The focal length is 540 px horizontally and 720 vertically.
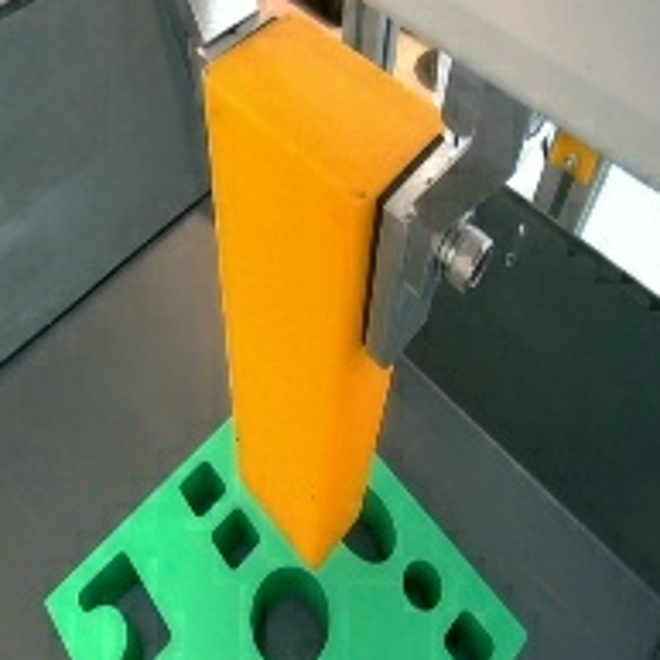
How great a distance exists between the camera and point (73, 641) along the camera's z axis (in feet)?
1.059

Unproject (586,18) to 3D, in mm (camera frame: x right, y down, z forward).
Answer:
(31, -28, 68)

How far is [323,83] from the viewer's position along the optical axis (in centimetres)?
12.2

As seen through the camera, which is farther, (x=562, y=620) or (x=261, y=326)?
(x=562, y=620)

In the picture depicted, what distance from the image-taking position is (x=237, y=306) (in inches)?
6.25

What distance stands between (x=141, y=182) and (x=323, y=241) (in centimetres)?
49.3

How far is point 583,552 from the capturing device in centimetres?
43.0

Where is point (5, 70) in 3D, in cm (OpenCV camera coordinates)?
(-30.7, -18.5, 48.6)

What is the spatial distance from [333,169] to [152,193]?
500mm

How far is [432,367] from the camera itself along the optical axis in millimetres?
492

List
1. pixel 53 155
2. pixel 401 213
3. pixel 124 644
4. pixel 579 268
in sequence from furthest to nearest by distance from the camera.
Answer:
pixel 53 155 > pixel 579 268 > pixel 124 644 > pixel 401 213

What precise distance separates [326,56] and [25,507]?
1.347ft

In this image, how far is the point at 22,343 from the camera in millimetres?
486

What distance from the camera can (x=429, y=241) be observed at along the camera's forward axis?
106 millimetres

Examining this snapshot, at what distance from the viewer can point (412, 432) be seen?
1.545ft

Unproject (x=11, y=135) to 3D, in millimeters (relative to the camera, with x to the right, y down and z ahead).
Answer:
(-302, -140, 488)

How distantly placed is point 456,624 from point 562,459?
140 millimetres

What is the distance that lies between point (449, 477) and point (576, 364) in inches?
4.68

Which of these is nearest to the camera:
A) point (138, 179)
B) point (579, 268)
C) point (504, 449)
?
point (579, 268)

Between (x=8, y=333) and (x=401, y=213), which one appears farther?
(x=8, y=333)

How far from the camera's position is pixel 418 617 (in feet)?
1.142

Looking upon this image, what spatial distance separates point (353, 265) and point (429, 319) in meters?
0.371

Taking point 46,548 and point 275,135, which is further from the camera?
point 46,548
